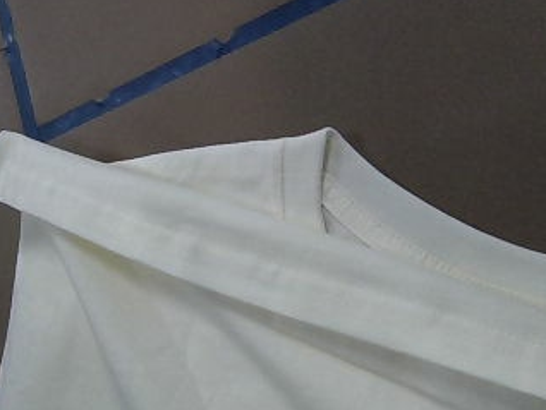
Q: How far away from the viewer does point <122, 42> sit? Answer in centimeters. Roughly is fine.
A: about 41 cm
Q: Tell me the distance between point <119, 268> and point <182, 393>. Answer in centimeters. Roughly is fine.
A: about 7 cm
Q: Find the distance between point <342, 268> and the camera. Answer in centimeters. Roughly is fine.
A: about 34 cm
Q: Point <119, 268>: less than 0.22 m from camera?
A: no
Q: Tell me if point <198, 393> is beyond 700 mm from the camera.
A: no
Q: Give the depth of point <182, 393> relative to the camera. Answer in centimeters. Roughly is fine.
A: about 37 cm
